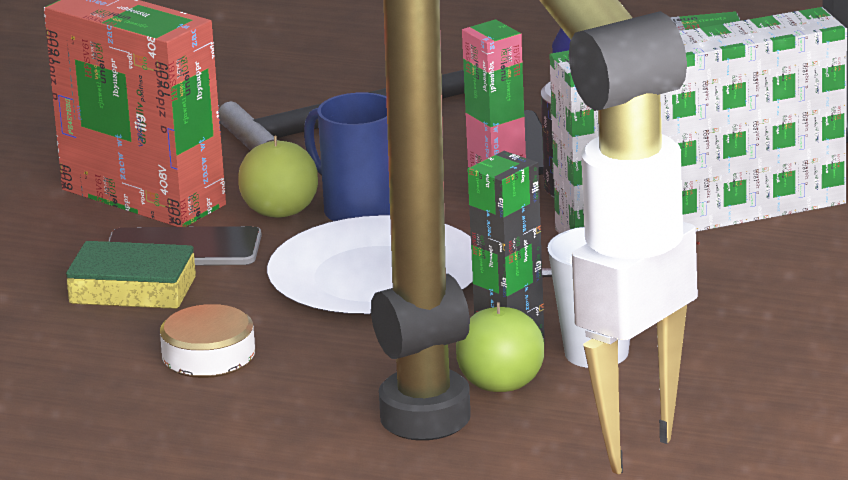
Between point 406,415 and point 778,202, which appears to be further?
point 778,202

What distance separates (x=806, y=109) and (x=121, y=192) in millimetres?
681

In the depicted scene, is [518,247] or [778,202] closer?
[518,247]

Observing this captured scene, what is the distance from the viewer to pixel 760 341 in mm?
3248

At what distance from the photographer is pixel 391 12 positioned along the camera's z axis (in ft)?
9.651

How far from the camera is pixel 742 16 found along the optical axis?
3924mm

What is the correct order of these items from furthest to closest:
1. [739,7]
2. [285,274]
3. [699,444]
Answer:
[739,7], [285,274], [699,444]

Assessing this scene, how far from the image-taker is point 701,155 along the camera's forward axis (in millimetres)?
3419

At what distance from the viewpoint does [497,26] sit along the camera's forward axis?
11.280 ft

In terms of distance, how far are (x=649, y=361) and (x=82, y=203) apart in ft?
2.178

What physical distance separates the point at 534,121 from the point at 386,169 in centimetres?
25.3

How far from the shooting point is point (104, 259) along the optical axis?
133.24 inches

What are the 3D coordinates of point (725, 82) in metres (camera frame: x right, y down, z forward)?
(0.286, -0.149, 3.394)

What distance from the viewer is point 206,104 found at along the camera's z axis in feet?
11.460

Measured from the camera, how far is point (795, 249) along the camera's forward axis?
134.26 inches

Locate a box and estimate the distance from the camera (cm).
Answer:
(506, 235), 317.5 cm

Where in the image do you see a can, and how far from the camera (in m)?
(207,341), 3.222 m

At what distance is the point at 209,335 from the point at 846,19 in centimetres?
81.2

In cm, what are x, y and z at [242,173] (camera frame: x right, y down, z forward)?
(-17.7, -6.5, 350.0)
